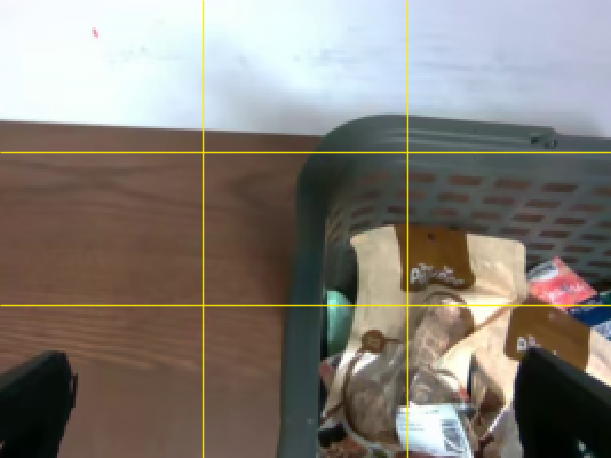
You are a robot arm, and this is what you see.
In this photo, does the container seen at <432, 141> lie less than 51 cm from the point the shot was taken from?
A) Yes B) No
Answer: A
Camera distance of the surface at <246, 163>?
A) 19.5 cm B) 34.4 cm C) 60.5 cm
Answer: C
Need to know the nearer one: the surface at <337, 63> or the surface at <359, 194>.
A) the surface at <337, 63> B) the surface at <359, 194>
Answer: B
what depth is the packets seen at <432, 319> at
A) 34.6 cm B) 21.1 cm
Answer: A
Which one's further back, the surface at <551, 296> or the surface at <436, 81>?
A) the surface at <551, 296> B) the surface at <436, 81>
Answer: B
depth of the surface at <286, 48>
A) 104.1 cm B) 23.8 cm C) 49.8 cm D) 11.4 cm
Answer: C
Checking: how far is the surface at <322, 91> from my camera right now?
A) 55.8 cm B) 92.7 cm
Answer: A
